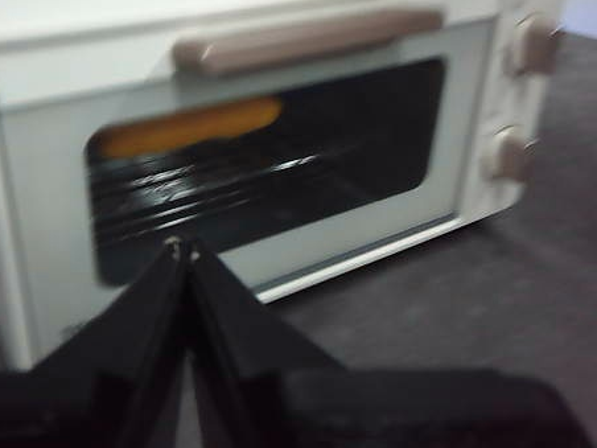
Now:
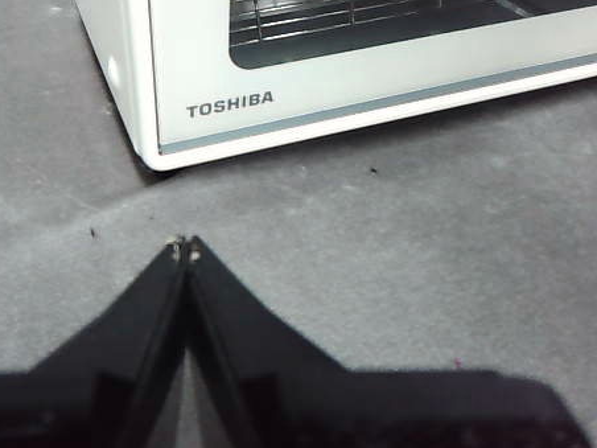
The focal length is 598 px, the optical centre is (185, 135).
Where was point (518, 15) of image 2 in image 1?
[341, 209]
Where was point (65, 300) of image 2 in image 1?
out of view
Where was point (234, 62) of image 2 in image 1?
[103, 279]
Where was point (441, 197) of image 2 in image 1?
hidden
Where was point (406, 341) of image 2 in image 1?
out of view
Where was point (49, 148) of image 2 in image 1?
out of view
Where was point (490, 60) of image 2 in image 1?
[323, 247]
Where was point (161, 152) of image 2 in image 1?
hidden
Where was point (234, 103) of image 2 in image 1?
hidden
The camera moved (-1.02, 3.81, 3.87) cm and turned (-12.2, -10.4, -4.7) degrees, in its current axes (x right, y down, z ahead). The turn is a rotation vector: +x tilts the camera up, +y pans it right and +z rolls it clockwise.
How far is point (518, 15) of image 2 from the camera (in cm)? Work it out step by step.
In image 1: (341, 209)
Lens distortion: small
Corrected for the turn = (341, 209) rotated by (12.2, 10.4, 4.7) degrees = (461, 100)
Shift in y = 100 - 15 = 85 px
Pixels from centre = 100 - 135 = -35 px
Depth = (focal length * move down - pixels from centre * move ahead) / shift = (598 * 3.81 - (-35) * 3.87) / 85 = (2278.38 - (-135.45)) / 85 = 2413.83 / 85 = 28.4 cm
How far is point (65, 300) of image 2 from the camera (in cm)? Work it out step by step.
In image 1: out of view, so can't triangulate
Depth: about 24.9 cm
